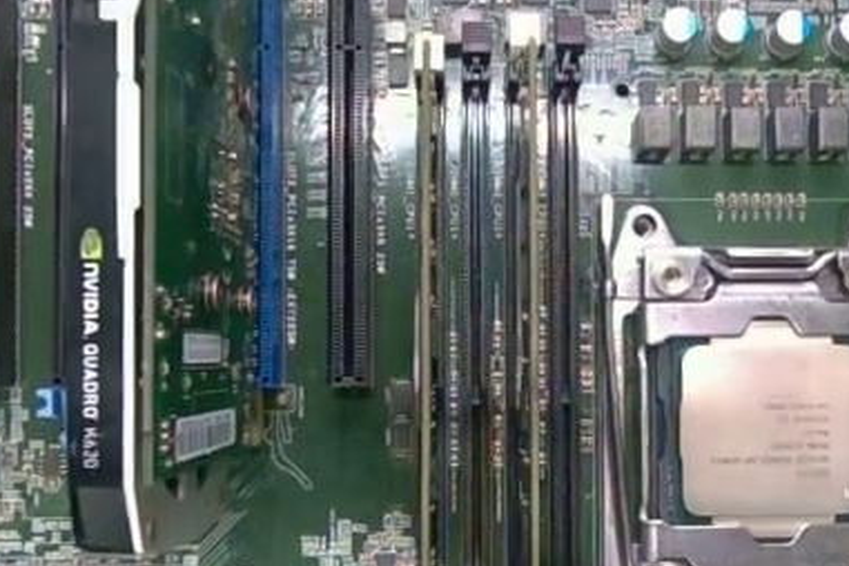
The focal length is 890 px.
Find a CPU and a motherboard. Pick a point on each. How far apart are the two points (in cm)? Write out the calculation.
CPU: pixel (776, 431), depth ≈ 19.9 cm
Motherboard: pixel (328, 475), depth ≈ 20.3 cm
Offset across the image ≈ 10.2 cm
Depth offset = 20.3 - 19.9 = 0.4 cm
Total distance = √(offset across the image² + depth offset²) = √(10.2² + 0.4²) = 10.2 cm
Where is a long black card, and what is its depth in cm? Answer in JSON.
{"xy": [99, 250], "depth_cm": 13.4}
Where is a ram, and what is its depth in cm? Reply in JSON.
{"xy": [515, 364], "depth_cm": 20.3}
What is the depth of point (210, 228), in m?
0.158
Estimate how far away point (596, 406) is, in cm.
20.4
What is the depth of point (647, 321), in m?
0.200
